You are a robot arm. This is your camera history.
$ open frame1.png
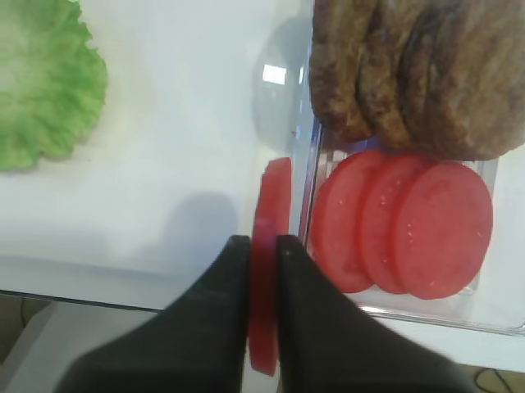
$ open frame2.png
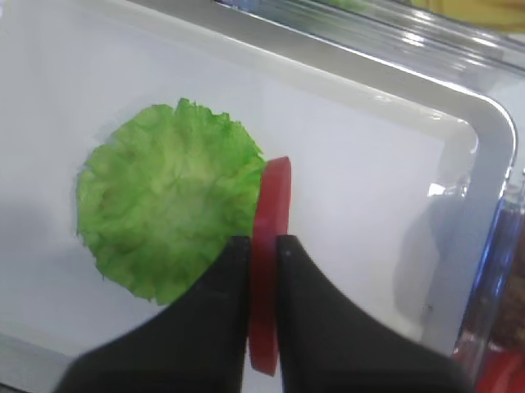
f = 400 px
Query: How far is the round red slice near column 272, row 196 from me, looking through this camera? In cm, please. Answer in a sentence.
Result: The range from the camera to the round red slice near column 272, row 196 is 12.5 centimetres.
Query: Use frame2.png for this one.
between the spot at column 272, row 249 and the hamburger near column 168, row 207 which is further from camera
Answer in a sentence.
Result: Of the two, the spot at column 272, row 249 and the hamburger near column 168, row 207, the farther is the hamburger near column 168, row 207.
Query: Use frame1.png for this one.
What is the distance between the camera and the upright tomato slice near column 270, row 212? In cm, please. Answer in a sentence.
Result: The upright tomato slice near column 270, row 212 has a depth from the camera of 11.8 centimetres.
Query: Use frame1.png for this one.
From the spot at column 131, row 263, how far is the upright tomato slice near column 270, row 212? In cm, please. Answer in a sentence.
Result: The spot at column 131, row 263 and the upright tomato slice near column 270, row 212 sit about 17.1 centimetres from each other.
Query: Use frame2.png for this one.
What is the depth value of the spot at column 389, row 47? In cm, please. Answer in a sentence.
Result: The scene depth at the spot at column 389, row 47 is 24.8 centimetres.
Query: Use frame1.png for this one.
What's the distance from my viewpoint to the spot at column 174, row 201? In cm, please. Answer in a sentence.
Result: From the lens, the spot at column 174, row 201 is about 25.8 centimetres away.
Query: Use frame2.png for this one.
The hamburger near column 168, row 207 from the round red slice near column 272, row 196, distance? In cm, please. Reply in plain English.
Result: Straight-line distance, the hamburger near column 168, row 207 to the round red slice near column 272, row 196: 12.9 centimetres.
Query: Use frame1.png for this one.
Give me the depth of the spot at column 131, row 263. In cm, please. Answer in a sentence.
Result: The scene depth at the spot at column 131, row 263 is 25.9 centimetres.
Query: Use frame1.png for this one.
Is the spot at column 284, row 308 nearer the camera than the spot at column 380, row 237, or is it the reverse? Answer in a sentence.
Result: Between the spot at column 284, row 308 and the spot at column 380, row 237, the one more in the foreground is the spot at column 284, row 308.
